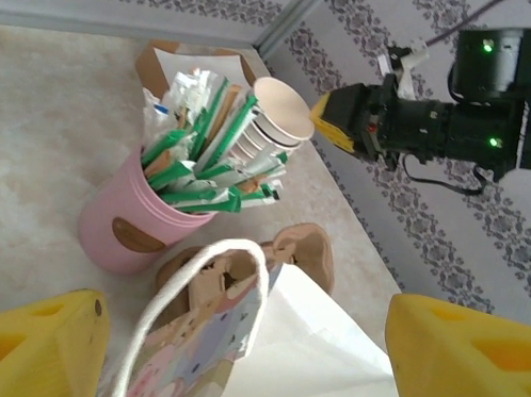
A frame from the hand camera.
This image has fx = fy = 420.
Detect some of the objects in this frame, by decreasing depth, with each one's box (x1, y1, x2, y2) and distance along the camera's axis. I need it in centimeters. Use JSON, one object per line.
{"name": "brown cardboard box", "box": [135, 39, 256, 98], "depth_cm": 65.3}
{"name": "brown cardboard cup holder", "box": [156, 224, 335, 325], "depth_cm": 53.3}
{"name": "paper cup", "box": [227, 144, 254, 163], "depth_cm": 47.9}
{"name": "paper cup", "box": [253, 77, 315, 147], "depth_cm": 47.3}
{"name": "paper cup", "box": [244, 117, 302, 151], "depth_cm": 45.7}
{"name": "green white sugar stick", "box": [195, 95, 259, 173], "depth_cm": 41.9}
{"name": "pink bucket", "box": [79, 148, 215, 275], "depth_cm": 40.6}
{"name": "green white sugar stick", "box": [241, 181, 281, 209], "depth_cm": 36.1}
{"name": "green white sugar stick", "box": [191, 77, 230, 161], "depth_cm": 34.7}
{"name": "green white sugar stick", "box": [160, 188, 220, 205], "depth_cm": 34.5}
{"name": "green white sugar stick", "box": [173, 187, 242, 213], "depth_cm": 33.5}
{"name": "green white sugar stick", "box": [141, 129, 187, 167], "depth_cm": 32.1}
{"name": "green white sugar stick", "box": [148, 161, 194, 191], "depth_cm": 31.7}

